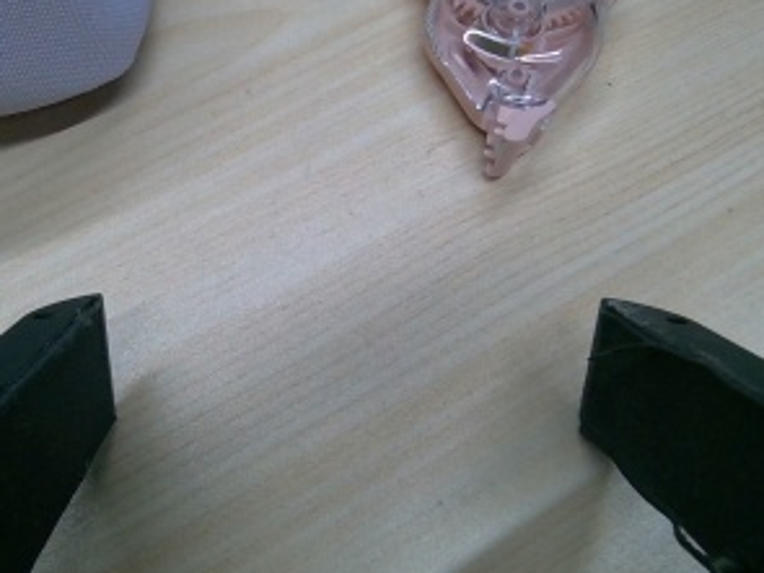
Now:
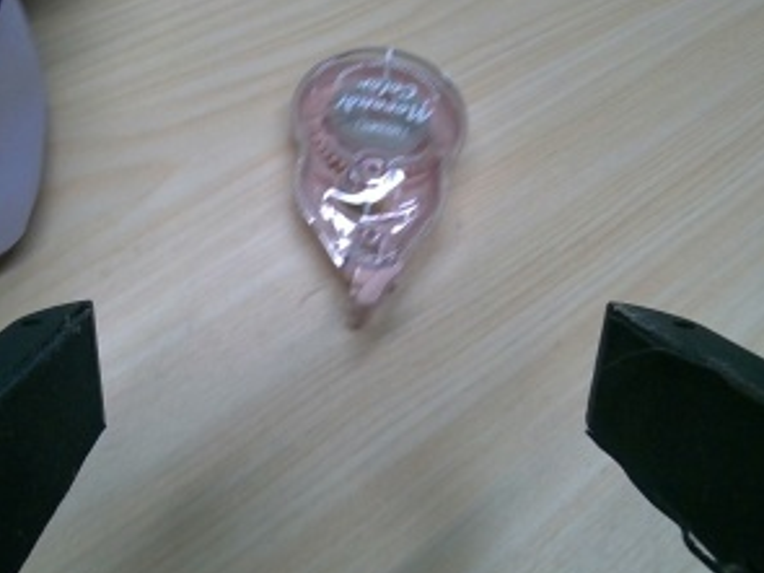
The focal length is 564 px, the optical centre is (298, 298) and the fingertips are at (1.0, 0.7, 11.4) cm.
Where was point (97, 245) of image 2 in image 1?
[206, 86]
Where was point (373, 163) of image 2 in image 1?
[518, 0]
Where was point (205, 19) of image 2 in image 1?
out of view
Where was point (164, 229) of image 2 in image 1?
[279, 73]
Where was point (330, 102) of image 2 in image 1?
out of view
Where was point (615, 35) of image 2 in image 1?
out of view
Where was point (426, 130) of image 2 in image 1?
out of view
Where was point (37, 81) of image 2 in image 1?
out of view
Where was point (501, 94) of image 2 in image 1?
out of view
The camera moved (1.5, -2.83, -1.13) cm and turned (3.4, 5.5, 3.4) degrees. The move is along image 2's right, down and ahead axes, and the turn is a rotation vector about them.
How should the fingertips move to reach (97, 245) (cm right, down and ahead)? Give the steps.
Same point in image 1: (206, 86)
Lens distortion: small
Corrected for the turn = (206, 86) rotated by (-3.4, -5.5, -3.4) degrees = (140, 127)
Parallax in y = 127 − 245 = -118 px
Pixels from centre = 127 − 298 = -171 px
Depth = (focal length × move down − pixels from centre × move ahead) / parallax = (564 × (-2.83) − (-171) × (-1.13)) / (-118) = (-1596.12 − 193.23) / (-118) = -1789.35 / (-118) = 15.2 cm
Right of the camera = (x − centre x) × depth / focal length = (97 − 298) × 15.2 / 564 = -5.4 cm
Down from the camera = (y − centre y) × depth / focal length = (245 − 298) × 15.2 / 564 = -1.4 cm
Offset = (right, down, depth) − fingertips = (-5.4, -1.4, 15.2) − (1.0, 0.7, 11.4) = (-6.4, -2.1, 3.8) cm
Would the fingertips close on that exact spot? no
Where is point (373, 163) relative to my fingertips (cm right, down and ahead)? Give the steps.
Same point in image 1: (518, 0)
Lens distortion: small
Corrected for the turn = (518, 0) rotated by (-3.4, -5.5, -3.4) degrees = (437, 40)
Parallax in y = 40 − 163 = -123 px
Pixels from centre = 40 − 298 = -258 px
Depth = (focal length × move down − pixels from centre × move ahead) / parallax = (564 × (-2.83) − (-258) × (-1.13)) / (-123) = (-1596.12 − 291.54) / (-123) = -1887.66 / (-123) = 15.3 cm
Right of the camera = (x − centre x) × depth / focal length = (373 − 298) × 15.3 / 564 = 2.0 cm
Down from the camera = (y − centre y) × depth / focal length = (163 − 298) × 15.3 / 564 = -3.7 cm
Offset = (right, down, depth) − fingertips = (2.0, -3.7, 15.3) − (1.0, 0.7, 11.4) = (1.0, -4.4, 3.9) cm
Would the fingertips close on that exact spot? no
